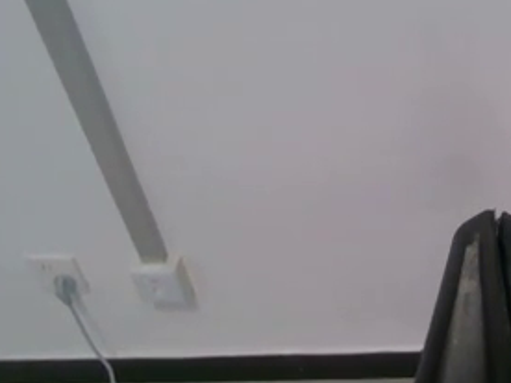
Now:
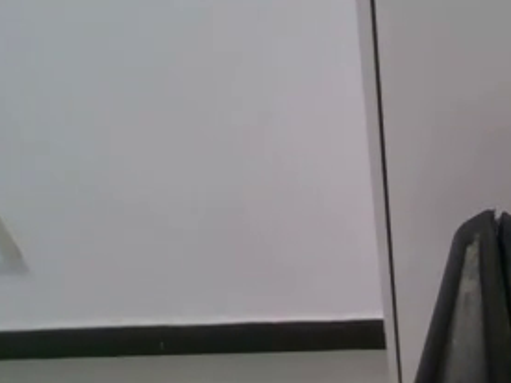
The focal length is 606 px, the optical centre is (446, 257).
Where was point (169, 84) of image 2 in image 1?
[364, 155]
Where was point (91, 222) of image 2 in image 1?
[268, 268]
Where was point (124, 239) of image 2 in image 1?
[294, 281]
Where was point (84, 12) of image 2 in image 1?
[306, 98]
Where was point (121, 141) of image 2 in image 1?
[311, 201]
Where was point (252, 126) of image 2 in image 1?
[429, 190]
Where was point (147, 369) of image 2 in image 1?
out of view
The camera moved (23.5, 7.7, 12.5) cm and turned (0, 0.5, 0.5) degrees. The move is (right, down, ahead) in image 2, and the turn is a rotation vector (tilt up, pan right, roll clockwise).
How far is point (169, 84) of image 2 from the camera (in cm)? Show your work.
Same point in image 1: (364, 155)
Lens distortion: small
Corrected for the turn = (364, 155) rotated by (0, -0.5, -0.5) degrees = (358, 156)
Disparity in x = 358 - 169 = 189 px
Pixels from centre = 358 - 446 = -88 px
Depth = (focal length · move right - pixels from centre · move ahead) / disparity = (606 · 23.5 - (-88) · 12.5) / 189 = (14241 - (-1100)) / 189 = 15341 / 189 = 81.2 cm
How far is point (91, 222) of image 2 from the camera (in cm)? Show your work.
Same point in image 1: (268, 268)
Lens distortion: small
Corrected for the turn = (268, 268) rotated by (0, -0.5, -0.5) degrees = (262, 270)
Disparity in x = 262 - 91 = 171 px
Pixels from centre = 262 - 446 = -184 px
Depth = (focal length · move right - pixels from centre · move ahead) / disparity = (606 · 23.5 - (-184) · 12.5) / 171 = (14241 - (-2300)) / 171 = 16541 / 171 = 96.7 cm
